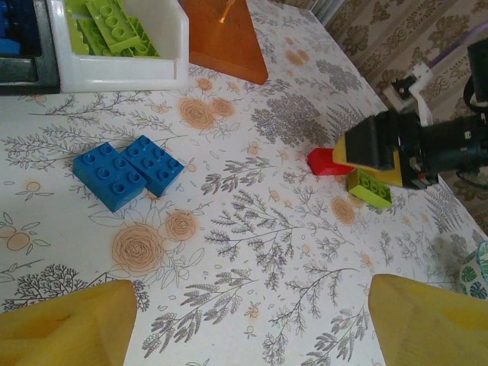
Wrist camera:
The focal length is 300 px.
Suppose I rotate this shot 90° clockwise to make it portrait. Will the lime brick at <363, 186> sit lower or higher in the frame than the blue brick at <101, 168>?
lower
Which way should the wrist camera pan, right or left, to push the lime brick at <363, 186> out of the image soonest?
left
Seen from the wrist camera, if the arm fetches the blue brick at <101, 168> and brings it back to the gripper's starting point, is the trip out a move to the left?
yes
